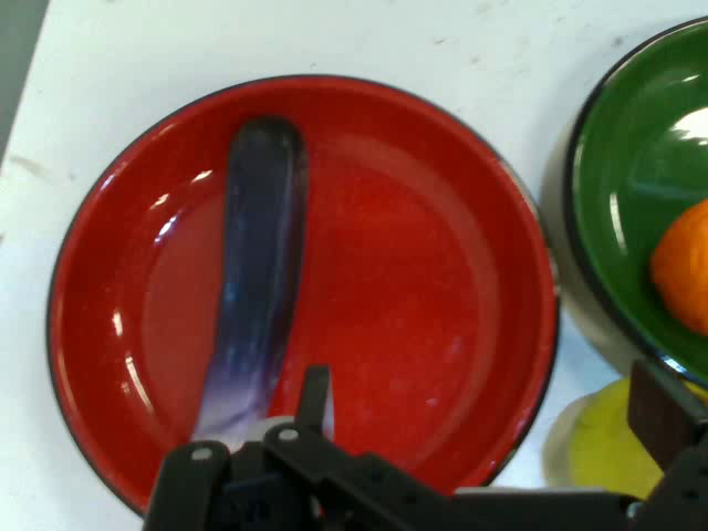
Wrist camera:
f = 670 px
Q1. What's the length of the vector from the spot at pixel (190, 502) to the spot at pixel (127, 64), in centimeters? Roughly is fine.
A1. Just about 36 cm.

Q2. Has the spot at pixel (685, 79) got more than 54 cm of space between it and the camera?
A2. No.

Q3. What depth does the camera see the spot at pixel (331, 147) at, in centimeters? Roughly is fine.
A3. Estimated at 37 cm.

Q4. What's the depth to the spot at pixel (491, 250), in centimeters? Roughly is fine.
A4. About 34 cm from the camera.

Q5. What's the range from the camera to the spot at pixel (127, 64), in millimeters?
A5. That's 412 mm.

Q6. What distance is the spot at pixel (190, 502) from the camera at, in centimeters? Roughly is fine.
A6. It's about 11 cm away.

